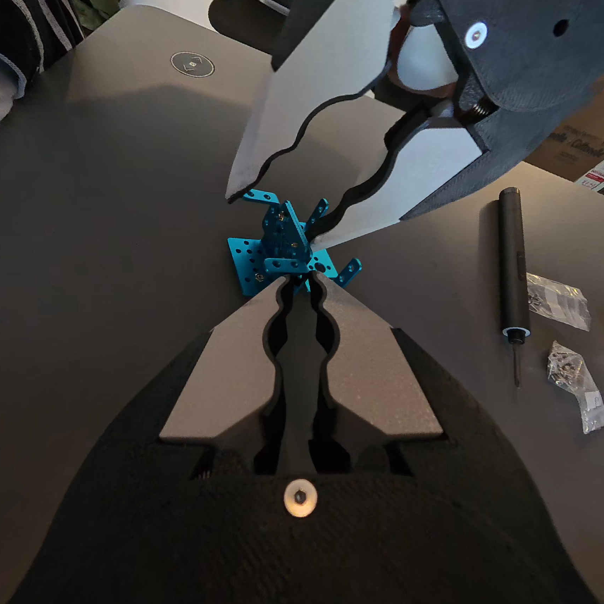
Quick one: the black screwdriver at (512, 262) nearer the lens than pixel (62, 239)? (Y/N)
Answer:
N
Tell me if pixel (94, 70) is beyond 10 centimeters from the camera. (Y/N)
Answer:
Y
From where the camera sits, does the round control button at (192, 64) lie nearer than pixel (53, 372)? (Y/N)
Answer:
N
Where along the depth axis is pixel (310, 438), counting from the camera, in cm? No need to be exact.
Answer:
14
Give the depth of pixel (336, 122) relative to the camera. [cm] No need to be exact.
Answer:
26
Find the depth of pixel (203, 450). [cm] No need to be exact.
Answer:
6
